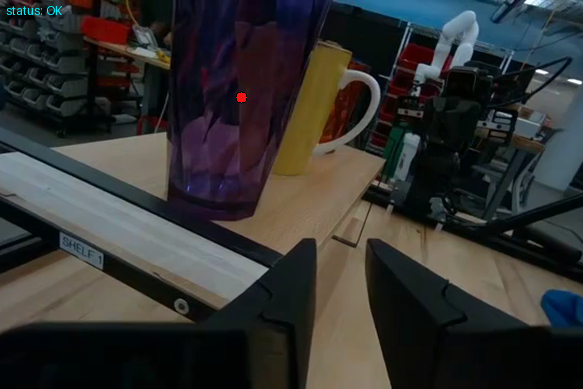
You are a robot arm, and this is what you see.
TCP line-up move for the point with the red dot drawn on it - left: 5.1 cm, up: 4.1 cm
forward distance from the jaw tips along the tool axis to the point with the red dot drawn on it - 10.5 cm
